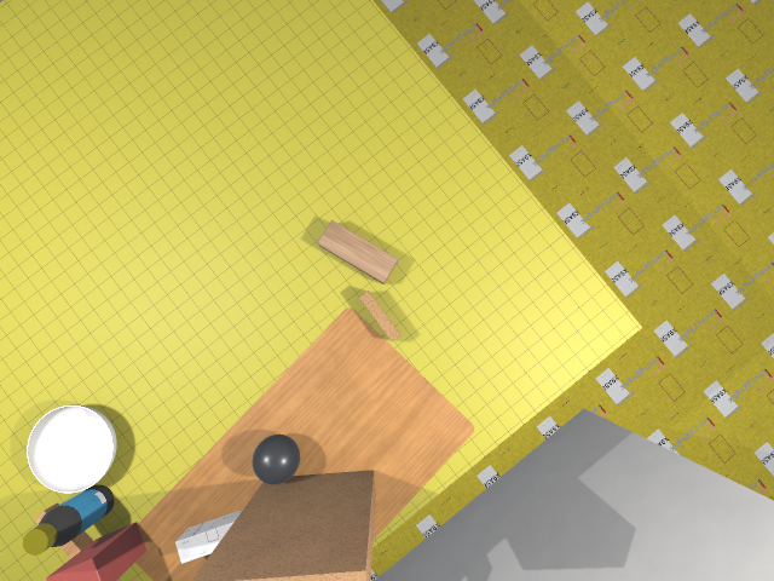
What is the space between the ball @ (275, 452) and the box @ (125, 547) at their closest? 199 mm.
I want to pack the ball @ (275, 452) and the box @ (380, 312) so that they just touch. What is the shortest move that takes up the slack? 192 mm.
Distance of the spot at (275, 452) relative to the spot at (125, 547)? 246 mm.
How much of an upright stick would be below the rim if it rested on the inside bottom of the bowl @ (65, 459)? 29 mm.
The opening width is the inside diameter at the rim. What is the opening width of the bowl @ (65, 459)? 116 mm.
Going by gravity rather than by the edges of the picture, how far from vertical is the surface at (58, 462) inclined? 52 deg.
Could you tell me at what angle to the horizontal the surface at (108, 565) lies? 90 deg.
